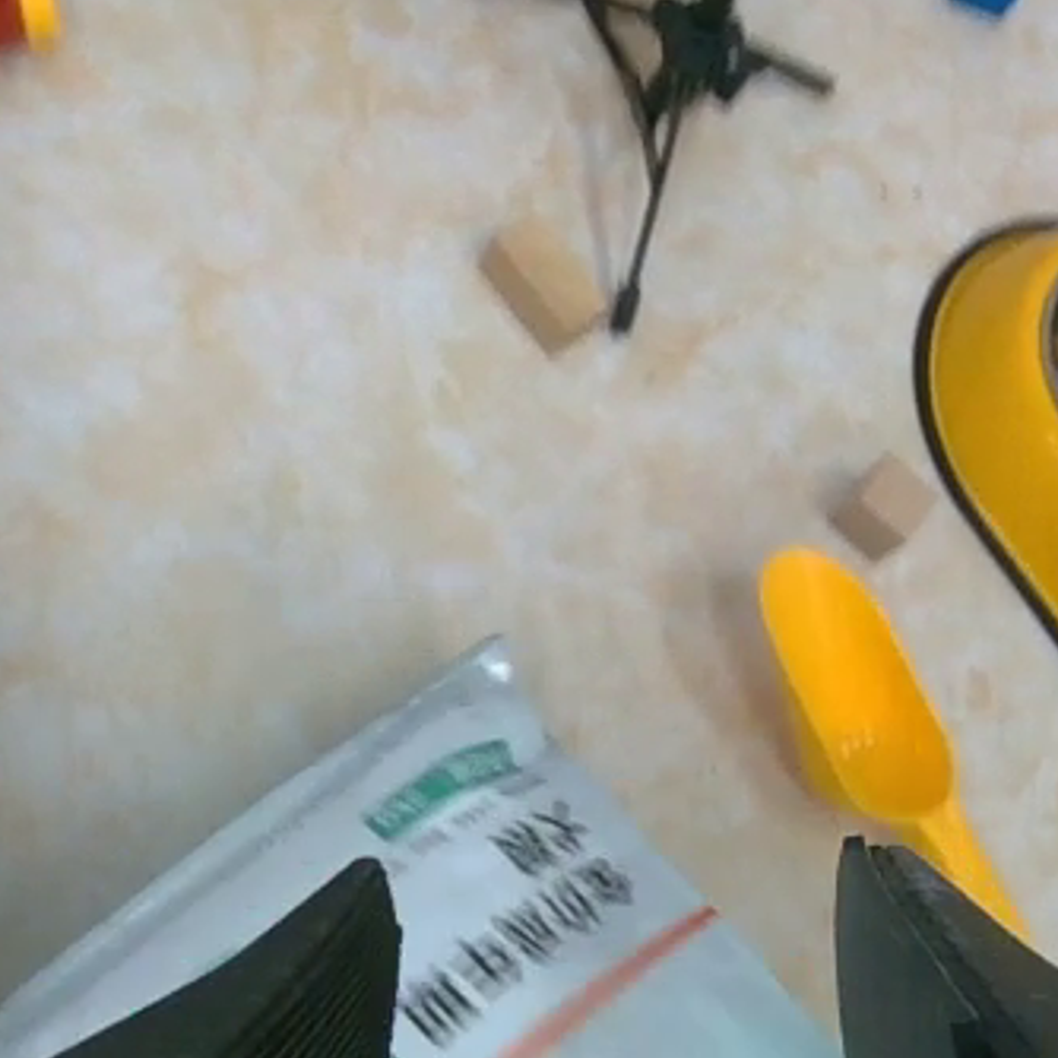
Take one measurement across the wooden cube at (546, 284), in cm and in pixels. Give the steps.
Physical size ≈ 5.5 cm
Edge pixels: (504, 229), (585, 334)
Apparent size = sqrt((585 - 504)^2 + (334 - 229)^2) = 133 px
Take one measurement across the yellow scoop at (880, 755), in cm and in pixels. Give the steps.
Physical size ≈ 5.9 cm
Edge pixels: (815, 788), (940, 726)
Apparent size = sqrt((940 - 815)^2 + (788 - 726)^2) = 140 px
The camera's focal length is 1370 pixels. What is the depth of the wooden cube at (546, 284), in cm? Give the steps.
Distance from the camera = focal length * physical size / apparent size = 1370 * 5.5 / 133 = 56.7 cm
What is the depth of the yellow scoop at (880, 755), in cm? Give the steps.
Distance from the camera = focal length * physical size / apparent size = 1370 * 5.9 / 140 = 57.7 cm
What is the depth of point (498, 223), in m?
0.59
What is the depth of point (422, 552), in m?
0.55
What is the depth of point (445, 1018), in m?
0.39
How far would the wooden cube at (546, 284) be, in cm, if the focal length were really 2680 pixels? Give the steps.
Distance from the camera = focal length * physical size / apparent size = 2680 * 5.5 / 133 = 110.8 cm
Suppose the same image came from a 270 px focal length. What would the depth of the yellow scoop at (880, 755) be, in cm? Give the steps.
Distance from the camera = focal length * physical size / apparent size = 270 * 5.9 / 140 = 11.4 cm
